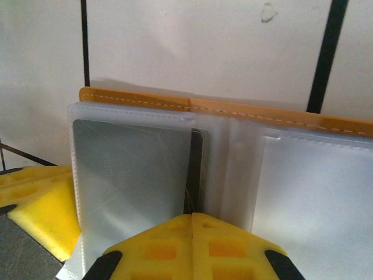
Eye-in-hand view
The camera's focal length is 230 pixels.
**Compute the x-y correction (tool frame, no approach) needed to point the gripper at the sleeved grey card at (131, 175). Reply in plain English.**
2.4 cm to the left and 1.9 cm up to line up with the sleeved grey card at (131, 175).

**Forward gap along the tool axis between gripper tips and the sleeved grey card at (131, 175)? Reply in plain English.**
I'd say 0.9 cm.

